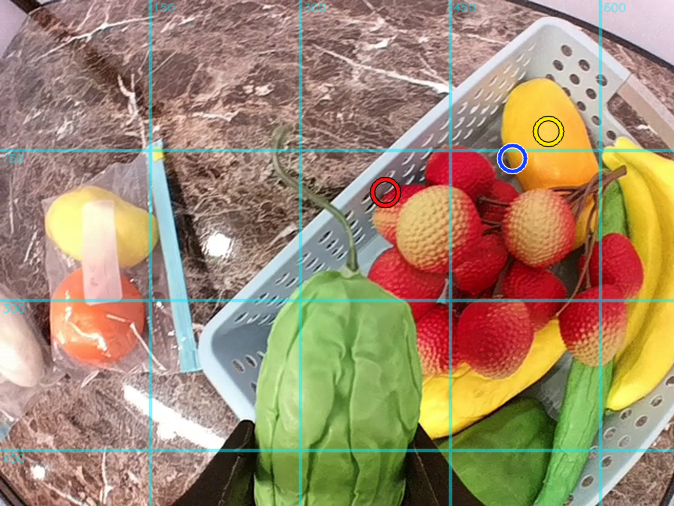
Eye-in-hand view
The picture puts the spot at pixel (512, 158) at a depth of 0.21 metres.
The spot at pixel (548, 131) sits 0.18 metres from the camera.
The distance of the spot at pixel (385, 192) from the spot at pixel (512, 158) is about 0.10 metres.
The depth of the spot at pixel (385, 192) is 0.19 metres.
